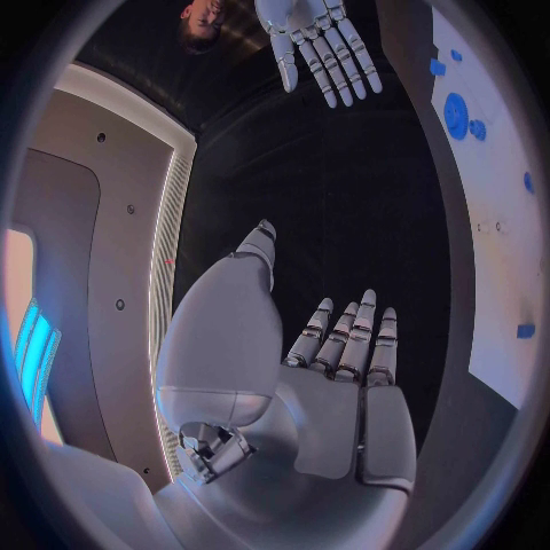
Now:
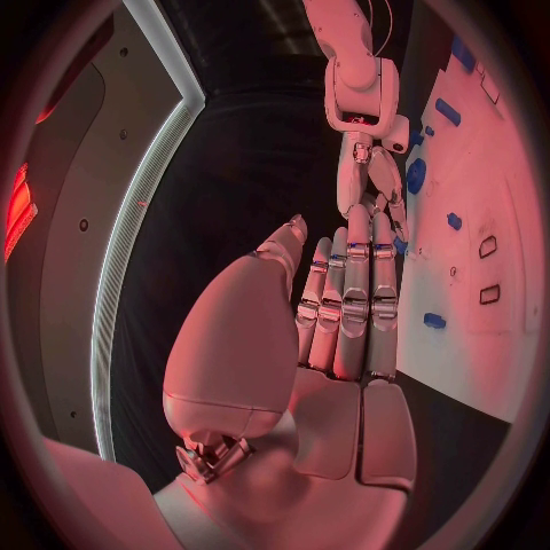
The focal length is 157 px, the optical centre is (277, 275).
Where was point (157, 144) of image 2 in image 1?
[165, 201]
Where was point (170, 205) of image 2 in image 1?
[194, 253]
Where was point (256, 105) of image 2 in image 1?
[243, 117]
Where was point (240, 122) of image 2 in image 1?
[233, 141]
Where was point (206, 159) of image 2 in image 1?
[214, 194]
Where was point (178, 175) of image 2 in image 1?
[193, 221]
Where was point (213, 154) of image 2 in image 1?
[218, 185]
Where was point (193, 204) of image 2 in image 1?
[214, 243]
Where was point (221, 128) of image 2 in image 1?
[218, 157]
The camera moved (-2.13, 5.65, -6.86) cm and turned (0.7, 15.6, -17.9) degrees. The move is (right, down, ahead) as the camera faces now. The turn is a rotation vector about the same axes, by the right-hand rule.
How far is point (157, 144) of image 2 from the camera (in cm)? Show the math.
Match in image 1: (165, 201)
Lens distortion: too large to triangulate
Depth ≈ 90.1 cm
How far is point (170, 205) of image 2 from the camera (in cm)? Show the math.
Match in image 1: (194, 253)
Lens distortion: too large to triangulate
Depth ≈ 88.5 cm
